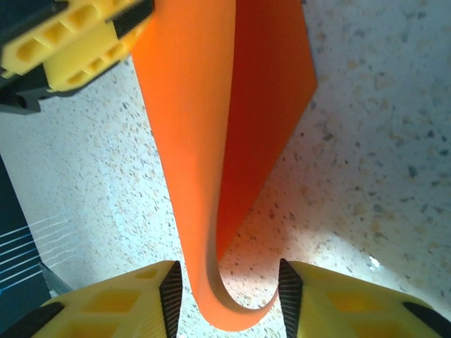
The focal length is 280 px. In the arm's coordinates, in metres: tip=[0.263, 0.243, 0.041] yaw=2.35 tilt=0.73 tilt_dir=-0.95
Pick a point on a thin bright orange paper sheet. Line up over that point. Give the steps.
Thin bright orange paper sheet: at (224, 66)
Going straight down, the gripper lands at: (283, 232)
Offset right in the picture ≈ -0.028 m
Offset up in the picture ≈ 0.066 m
Picture right, in the arm's axes = (cos(yaw), sin(yaw)) = (cos(2.35), sin(2.35)) = (-0.703, 0.711)
Picture up, in the arm's axes = (-sin(yaw), cos(yaw)) = (-0.711, -0.703)
Move = offset right * picture right + offset up * picture up = -0.028 * (-0.703, 0.711) + 0.066 * (-0.711, -0.703) = (-0.027, -0.066) m
Goal = tip + move = (0.263, 0.243) + (-0.027, -0.066) = (0.236, 0.177) m
Distance to move = sqrt((-0.027)^2 + (-0.066)^2) = 0.071 m
Lined up already (within 0.02 m)? 0.071 >= 0.02, so no
